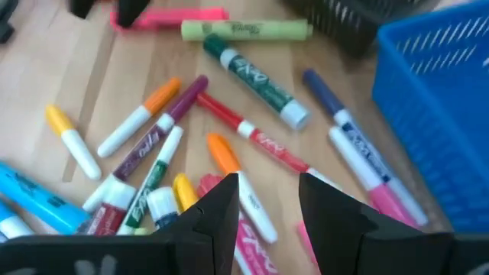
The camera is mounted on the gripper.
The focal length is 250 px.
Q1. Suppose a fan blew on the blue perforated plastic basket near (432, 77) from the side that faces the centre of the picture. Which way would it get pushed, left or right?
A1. right

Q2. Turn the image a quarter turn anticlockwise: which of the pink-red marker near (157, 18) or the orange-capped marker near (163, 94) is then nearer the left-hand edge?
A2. the pink-red marker

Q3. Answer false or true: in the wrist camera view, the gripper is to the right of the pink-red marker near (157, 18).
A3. true

